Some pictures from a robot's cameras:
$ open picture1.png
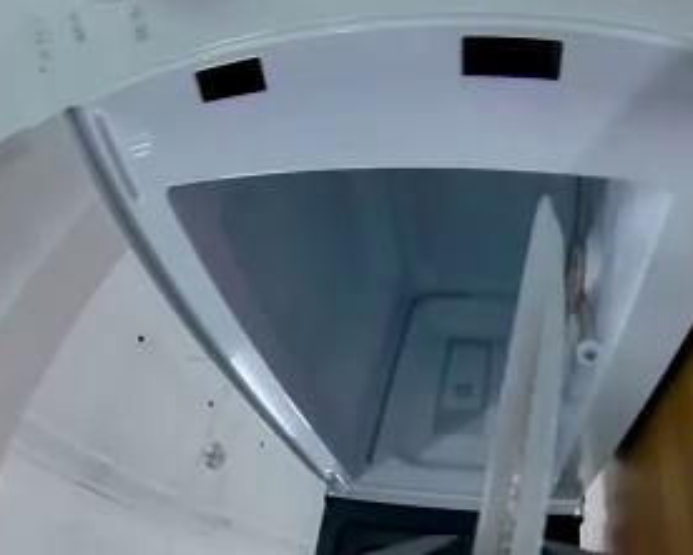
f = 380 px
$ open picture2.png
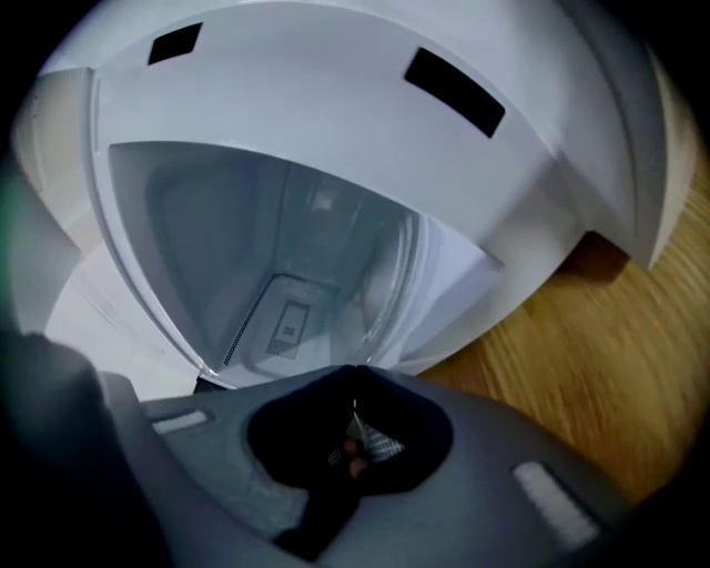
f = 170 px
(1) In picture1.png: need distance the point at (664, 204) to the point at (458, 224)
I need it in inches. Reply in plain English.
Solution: Around 13.0 in.
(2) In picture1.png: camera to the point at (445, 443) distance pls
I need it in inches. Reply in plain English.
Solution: Looks like 13.2 in.
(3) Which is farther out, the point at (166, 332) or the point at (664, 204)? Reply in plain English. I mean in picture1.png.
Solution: It's the point at (166, 332).
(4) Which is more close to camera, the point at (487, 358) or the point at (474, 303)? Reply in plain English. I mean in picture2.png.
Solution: The point at (474, 303) is the nearer one.
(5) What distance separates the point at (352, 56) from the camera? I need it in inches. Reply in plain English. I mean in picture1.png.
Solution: 3.8 in.
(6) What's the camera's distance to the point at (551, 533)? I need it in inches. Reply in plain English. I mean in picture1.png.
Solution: The camera is 9.5 in from the point at (551, 533).
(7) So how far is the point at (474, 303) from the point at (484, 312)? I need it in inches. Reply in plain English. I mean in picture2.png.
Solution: They're about 0.4 in apart.
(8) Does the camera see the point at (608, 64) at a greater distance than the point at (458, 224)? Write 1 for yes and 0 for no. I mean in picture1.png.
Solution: 0
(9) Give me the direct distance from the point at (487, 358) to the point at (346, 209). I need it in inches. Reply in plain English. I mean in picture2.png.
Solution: Estimated: 11.4 in.
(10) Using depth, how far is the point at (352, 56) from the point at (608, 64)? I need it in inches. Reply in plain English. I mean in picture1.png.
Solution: Roughly 2.5 in.
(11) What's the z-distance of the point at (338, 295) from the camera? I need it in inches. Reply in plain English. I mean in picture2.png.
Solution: The camera is 15.5 in from the point at (338, 295).
